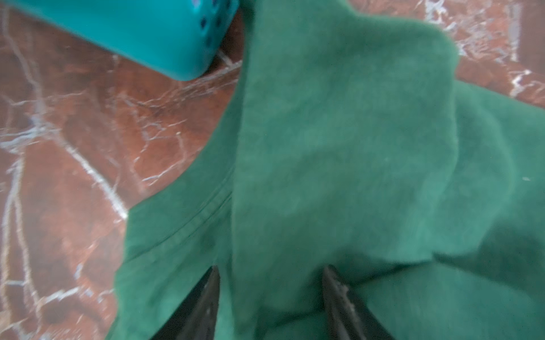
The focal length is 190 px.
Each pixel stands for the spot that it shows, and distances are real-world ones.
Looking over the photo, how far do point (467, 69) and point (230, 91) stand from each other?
0.136 meters

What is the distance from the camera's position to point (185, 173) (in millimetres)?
112

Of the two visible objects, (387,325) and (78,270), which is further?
(78,270)

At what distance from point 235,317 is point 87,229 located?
0.335 feet

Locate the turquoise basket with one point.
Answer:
(148, 32)

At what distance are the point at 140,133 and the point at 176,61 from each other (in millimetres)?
53

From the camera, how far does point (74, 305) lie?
11.4 cm

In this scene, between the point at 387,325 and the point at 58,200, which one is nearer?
the point at 387,325

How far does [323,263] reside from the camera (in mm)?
96

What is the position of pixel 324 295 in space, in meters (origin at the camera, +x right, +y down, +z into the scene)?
(0.026, 0.057, 0.092)

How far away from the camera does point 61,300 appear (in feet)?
0.377

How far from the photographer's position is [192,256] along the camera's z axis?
0.348ft

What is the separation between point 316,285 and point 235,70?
12.1cm

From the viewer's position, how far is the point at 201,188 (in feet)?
0.361

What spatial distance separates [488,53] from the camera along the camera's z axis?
0.107 m

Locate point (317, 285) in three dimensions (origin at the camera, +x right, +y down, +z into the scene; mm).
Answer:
(23, 55, 97)

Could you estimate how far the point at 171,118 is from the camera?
0.383ft
